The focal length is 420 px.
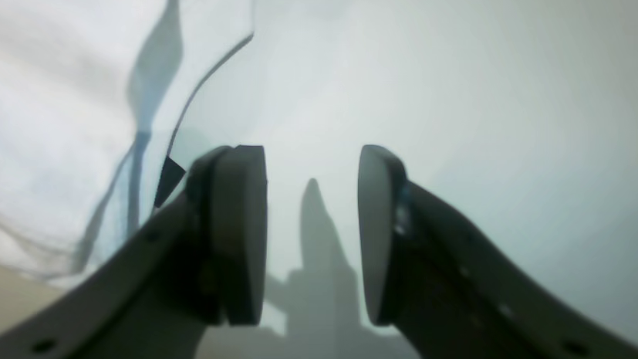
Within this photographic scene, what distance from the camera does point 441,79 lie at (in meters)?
0.188

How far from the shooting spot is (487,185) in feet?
0.638

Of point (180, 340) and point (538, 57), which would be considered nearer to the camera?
point (180, 340)

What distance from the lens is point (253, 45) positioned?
6.97 inches

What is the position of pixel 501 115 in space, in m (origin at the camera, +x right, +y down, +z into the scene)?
(0.084, -0.029, 0.192)

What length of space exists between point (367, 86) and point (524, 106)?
0.245ft

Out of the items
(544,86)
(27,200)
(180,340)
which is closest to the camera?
(180,340)

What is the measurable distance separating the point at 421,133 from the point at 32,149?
0.148 m

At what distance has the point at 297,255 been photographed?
0.187m

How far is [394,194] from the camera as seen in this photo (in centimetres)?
9.0

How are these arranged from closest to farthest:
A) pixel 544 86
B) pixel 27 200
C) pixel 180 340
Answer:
pixel 180 340 → pixel 27 200 → pixel 544 86

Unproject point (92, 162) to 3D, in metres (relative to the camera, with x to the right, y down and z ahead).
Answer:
(-0.077, -0.006, 0.147)

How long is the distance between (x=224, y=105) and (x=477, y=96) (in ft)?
0.364

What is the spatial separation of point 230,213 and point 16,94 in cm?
10.4

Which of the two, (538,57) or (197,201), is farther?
(538,57)

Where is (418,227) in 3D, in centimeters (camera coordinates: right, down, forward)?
(2.0, 1.0, 8.3)

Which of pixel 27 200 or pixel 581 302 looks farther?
pixel 581 302

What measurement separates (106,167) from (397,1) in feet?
0.436

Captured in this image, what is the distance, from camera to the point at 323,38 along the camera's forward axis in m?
0.180

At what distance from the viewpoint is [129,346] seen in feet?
0.210

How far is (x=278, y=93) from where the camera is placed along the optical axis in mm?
180

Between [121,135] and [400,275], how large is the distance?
0.110m

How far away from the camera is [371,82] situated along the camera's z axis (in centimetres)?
18.4
